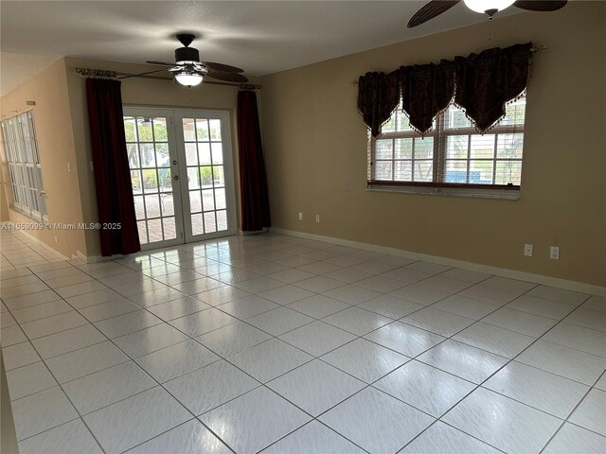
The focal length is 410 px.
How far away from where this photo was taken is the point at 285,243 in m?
5.88

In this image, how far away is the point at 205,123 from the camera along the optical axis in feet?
19.9

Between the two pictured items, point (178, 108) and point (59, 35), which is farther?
point (178, 108)

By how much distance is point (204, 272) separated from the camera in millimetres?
4543

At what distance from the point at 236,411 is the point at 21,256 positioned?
527cm

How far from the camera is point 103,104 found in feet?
16.0

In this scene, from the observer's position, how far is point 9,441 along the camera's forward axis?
0.95m

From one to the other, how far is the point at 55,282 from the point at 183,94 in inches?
114

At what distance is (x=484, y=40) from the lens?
3891 mm

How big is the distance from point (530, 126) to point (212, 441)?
3610 millimetres

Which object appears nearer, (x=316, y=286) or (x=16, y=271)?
(x=316, y=286)

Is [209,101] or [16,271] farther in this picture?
[209,101]

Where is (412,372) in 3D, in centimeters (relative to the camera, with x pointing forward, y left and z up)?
(241, -64, -85)

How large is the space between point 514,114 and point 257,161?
3674 mm

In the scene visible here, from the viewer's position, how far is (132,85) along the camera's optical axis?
16.9ft

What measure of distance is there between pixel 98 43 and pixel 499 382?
4587 mm

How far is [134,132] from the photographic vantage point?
17.6 ft

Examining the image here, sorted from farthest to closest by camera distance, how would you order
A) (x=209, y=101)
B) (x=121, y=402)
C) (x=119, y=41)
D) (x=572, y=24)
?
(x=209, y=101)
(x=119, y=41)
(x=572, y=24)
(x=121, y=402)

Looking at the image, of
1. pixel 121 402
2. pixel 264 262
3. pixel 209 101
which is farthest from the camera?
pixel 209 101

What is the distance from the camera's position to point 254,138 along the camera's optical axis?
627 cm

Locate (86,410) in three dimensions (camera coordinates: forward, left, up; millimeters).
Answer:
(2131, 1125, -953)

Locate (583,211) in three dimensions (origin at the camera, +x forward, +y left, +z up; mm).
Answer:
(3498, -2397, 133)

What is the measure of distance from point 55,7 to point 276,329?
296 centimetres
